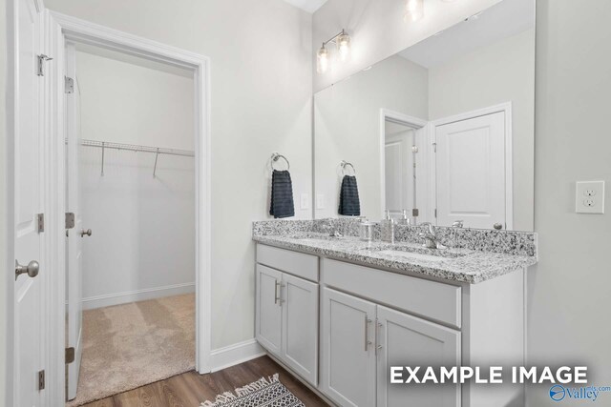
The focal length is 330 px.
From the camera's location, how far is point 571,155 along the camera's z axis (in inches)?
51.6

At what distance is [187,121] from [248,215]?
2171 millimetres

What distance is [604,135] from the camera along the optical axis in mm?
1224

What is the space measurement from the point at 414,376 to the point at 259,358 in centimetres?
138

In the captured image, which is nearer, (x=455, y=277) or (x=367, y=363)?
(x=455, y=277)

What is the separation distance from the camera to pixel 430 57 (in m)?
1.83

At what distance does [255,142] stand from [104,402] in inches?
71.0

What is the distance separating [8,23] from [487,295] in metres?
1.79

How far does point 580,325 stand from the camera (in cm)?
130

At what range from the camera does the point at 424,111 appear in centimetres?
186

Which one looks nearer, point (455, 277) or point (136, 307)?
point (455, 277)

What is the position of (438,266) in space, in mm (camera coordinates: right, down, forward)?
(486, 230, 1192)

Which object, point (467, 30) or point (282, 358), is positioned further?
point (282, 358)

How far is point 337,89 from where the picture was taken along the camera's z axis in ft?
8.02

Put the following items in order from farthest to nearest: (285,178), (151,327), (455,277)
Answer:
1. (151,327)
2. (285,178)
3. (455,277)

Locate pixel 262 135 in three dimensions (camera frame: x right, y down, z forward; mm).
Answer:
(-318, -497, 2393)

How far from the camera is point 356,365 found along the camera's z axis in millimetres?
1507

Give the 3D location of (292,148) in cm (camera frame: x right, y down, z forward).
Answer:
(-10, -43, 255)

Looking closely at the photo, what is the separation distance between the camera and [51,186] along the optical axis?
5.41 ft

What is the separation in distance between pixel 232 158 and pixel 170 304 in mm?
2060

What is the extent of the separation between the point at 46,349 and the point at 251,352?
120cm

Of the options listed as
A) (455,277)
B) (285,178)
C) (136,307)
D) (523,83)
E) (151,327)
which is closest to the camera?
(455,277)

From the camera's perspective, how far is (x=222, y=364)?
2201mm
